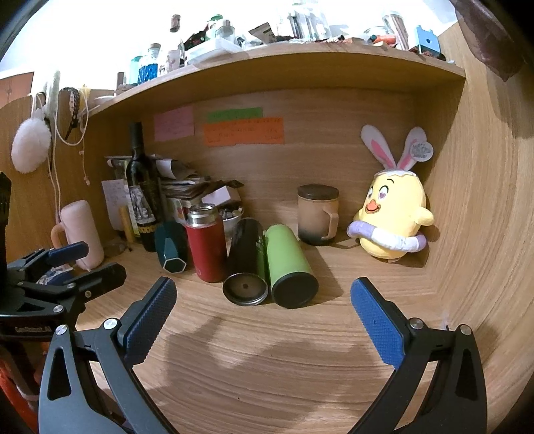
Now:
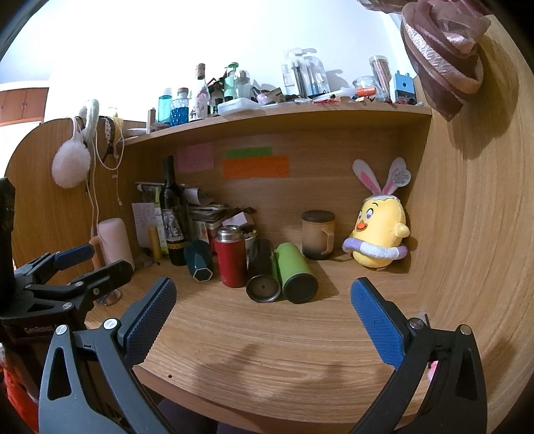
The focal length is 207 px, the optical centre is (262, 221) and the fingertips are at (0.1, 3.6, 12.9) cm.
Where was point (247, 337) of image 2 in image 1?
[222, 357]
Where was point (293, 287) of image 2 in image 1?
[284, 289]
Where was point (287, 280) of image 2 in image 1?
[278, 281]
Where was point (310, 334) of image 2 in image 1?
[306, 352]
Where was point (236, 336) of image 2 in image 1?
[209, 354]
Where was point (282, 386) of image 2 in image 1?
[265, 431]
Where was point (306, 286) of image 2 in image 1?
[302, 288]
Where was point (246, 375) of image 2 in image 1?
[219, 413]
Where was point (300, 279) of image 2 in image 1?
[295, 279]
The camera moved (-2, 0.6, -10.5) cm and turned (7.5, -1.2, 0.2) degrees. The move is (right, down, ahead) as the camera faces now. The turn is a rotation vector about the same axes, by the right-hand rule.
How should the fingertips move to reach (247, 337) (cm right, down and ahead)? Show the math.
In image 1: (222, 357)
Lens distortion: too large to triangulate
Depth ≈ 29.0 cm
Right of the camera ≈ -2.4 cm
Down from the camera ≈ 18.3 cm
Offset = (right, down, depth) - fingertips = (-2.4, 18.3, 29.0) - (0.1, 3.6, 12.9) = (-2.5, 14.7, 16.1) cm
If I closed now, would that point be between the fingertips? no
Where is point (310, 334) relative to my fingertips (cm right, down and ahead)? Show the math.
In image 1: (306, 352)
Lens distortion: too large to triangulate
Depth ≈ 28.6 cm
Right of the camera ≈ 7.6 cm
Down from the camera ≈ 17.8 cm
Offset = (right, down, depth) - fingertips = (7.6, 17.8, 28.6) - (0.1, 3.6, 12.9) = (7.5, 14.2, 15.7) cm
If I closed now, would that point be between the fingertips? no
